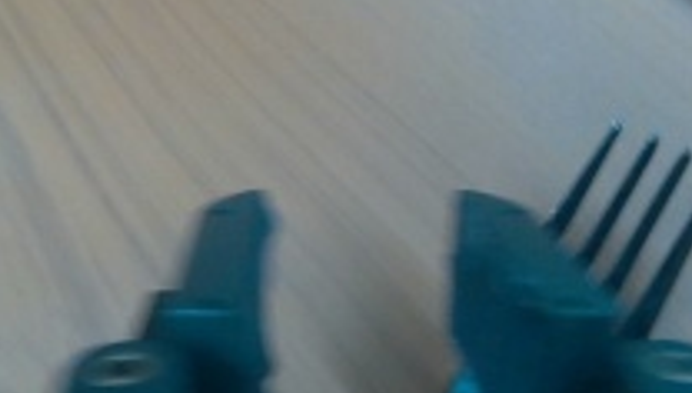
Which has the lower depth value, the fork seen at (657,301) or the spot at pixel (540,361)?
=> The spot at pixel (540,361)
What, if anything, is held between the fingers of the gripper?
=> Nothing appears to be held between the gripper's fingers.
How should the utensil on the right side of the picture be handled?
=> By its handle, avoiding the pointed tines.
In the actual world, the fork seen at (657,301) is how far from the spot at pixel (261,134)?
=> 8.0 centimetres
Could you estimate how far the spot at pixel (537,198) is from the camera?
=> 13.8 centimetres
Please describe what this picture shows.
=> The picture shows a slightly blurry close view of two dark gripper fingers over a pale, wood-grained surface, with the tines of a fork visible at the right.
